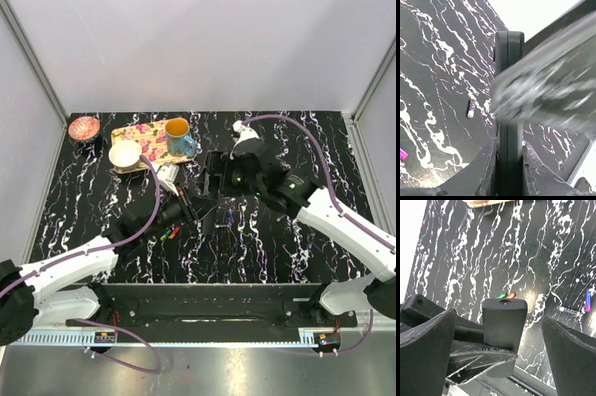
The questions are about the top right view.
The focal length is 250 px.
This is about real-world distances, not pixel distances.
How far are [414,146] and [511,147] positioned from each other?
28.5 cm

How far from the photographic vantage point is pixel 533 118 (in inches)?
3.16

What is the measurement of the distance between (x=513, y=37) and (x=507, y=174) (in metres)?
0.061

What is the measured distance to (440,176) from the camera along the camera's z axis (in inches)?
14.23

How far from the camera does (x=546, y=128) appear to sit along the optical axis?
0.590 metres

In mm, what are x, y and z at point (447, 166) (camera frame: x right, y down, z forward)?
(-77, 105, 377)

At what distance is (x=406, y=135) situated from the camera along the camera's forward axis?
364mm

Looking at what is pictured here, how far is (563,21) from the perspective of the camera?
145 millimetres

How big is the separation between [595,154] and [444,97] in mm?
460

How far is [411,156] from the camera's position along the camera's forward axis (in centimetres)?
35.1

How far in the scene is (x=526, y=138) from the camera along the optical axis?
0.525 meters

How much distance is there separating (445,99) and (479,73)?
123mm

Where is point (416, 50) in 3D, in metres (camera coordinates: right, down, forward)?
(-0.146, -0.084, 0.461)

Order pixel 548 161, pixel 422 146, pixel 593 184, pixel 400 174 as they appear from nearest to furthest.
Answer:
pixel 400 174 → pixel 422 146 → pixel 548 161 → pixel 593 184

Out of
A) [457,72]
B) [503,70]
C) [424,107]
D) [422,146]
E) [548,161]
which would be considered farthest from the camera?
[548,161]

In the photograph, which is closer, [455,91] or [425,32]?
[455,91]

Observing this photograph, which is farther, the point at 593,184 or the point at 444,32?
the point at 593,184

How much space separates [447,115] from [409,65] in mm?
107

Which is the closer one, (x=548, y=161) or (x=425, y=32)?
(x=425, y=32)

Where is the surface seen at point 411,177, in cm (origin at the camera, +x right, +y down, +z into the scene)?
(-11.8, 10.9, 33.5)

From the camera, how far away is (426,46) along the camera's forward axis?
48.2cm

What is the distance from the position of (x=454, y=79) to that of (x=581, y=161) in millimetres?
382

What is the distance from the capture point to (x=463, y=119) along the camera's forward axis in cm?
44.4
